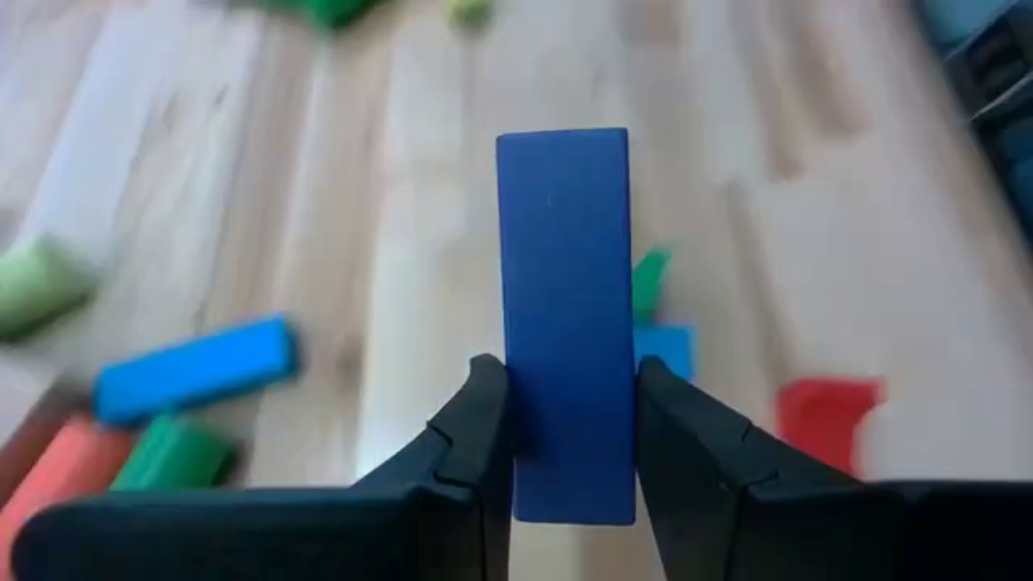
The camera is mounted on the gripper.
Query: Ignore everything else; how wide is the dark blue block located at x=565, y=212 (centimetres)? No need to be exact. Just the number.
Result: 2
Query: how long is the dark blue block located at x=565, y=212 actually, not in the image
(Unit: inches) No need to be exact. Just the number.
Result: 3
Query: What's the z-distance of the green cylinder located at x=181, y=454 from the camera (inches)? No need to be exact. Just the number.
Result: 8
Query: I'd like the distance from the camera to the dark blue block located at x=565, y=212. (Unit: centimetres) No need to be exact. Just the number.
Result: 9
